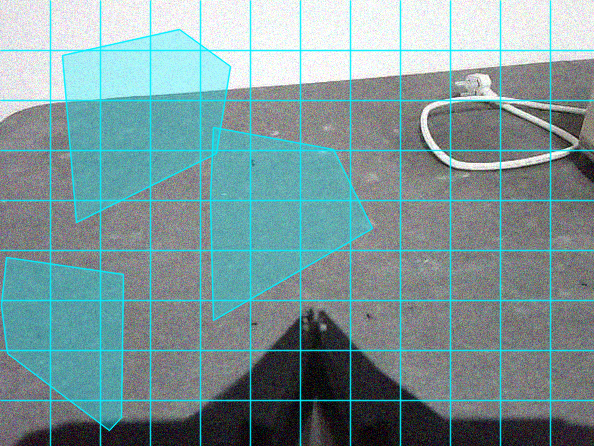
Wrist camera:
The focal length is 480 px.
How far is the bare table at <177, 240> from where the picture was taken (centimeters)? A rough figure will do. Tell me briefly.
Around 40 centimetres.
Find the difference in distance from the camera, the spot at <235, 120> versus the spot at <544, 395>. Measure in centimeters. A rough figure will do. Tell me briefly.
About 38 centimetres further away.
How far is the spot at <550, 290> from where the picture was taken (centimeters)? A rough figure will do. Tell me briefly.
Depth: 31 centimetres.
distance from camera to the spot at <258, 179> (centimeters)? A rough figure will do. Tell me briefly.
Around 48 centimetres.
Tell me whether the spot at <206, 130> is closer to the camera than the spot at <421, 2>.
yes
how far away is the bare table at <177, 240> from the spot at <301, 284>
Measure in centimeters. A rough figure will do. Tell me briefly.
Close to 12 centimetres.
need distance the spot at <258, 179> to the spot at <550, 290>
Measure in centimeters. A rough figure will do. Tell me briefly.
Close to 28 centimetres.
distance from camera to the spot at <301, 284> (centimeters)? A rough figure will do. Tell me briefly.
About 34 centimetres.
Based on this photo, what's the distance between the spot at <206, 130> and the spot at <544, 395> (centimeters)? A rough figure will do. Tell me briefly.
Estimated: 48 centimetres.
